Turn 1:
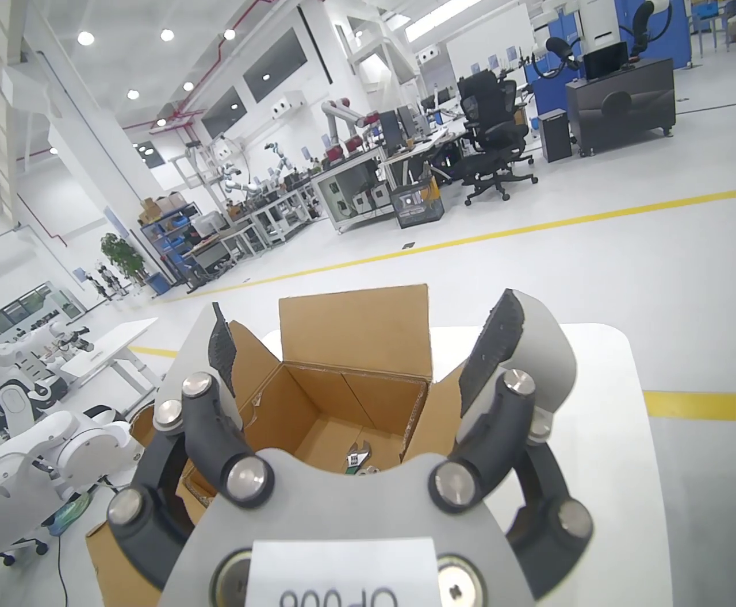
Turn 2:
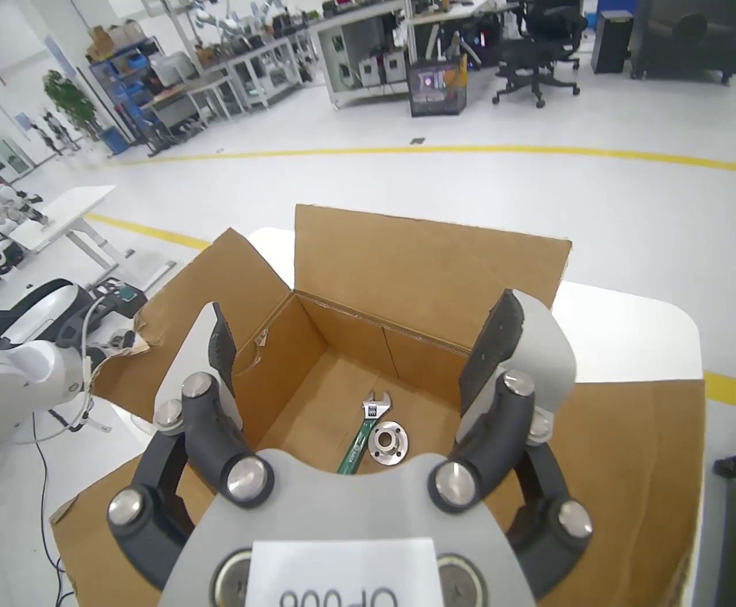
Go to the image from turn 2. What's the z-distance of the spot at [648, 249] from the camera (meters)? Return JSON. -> {"result_m": 1.14}
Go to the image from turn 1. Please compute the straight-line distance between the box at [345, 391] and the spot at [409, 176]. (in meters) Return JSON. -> {"result_m": 3.00}
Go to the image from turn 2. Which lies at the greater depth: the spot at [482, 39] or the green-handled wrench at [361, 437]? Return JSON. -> {"result": "spot at [482, 39]"}
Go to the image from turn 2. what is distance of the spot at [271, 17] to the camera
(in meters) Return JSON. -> {"result_m": 4.10}
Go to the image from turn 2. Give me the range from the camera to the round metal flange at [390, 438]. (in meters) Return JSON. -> {"result_m": 0.38}
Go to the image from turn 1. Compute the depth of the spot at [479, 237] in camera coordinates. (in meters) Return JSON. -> {"result_m": 2.21}
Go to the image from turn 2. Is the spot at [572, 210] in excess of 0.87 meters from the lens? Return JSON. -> {"result": true}
